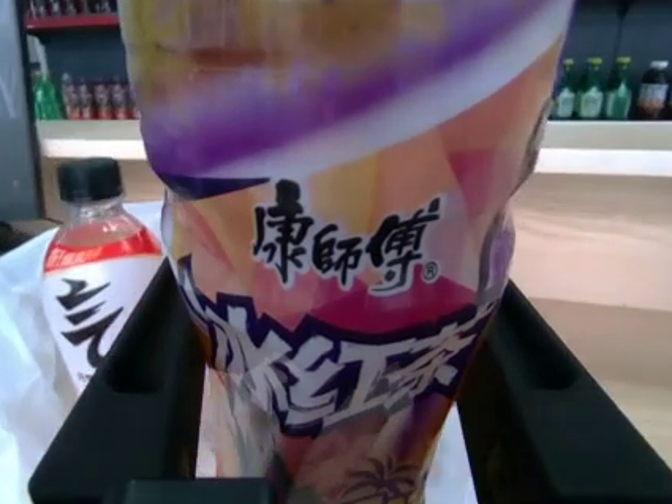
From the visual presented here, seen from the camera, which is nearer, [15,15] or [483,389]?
[483,389]

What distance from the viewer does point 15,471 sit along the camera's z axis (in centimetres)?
22.6

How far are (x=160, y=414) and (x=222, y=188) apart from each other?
0.116 feet

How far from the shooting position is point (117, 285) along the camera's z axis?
230 mm

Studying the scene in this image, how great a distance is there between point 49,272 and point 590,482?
0.228 m

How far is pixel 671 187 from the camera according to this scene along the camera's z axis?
46.9 centimetres

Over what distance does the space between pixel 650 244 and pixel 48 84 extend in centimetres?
183.2

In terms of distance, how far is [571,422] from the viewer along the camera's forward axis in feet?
0.254

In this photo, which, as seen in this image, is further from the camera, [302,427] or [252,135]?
[302,427]

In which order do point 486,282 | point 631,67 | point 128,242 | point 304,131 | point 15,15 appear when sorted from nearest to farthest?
point 304,131 < point 486,282 < point 128,242 < point 15,15 < point 631,67

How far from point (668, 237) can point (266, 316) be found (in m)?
0.511

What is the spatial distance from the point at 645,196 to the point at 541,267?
0.105 metres

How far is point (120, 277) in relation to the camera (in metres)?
0.232

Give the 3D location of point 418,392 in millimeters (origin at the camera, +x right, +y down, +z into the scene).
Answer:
(14, 23, 88)

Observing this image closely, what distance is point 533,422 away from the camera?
7.7 cm

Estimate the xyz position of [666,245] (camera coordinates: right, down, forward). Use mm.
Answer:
(291, -6, 491)

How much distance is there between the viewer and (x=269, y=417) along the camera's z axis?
89mm

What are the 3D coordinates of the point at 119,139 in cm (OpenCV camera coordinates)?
(-20.3, -10.5, 47.2)

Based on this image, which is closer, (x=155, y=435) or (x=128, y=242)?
(x=155, y=435)

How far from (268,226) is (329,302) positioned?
1.4 centimetres

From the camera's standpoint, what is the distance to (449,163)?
0.214 feet

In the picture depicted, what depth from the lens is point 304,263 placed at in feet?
0.230

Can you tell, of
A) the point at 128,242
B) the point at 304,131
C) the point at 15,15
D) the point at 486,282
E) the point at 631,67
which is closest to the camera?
the point at 304,131
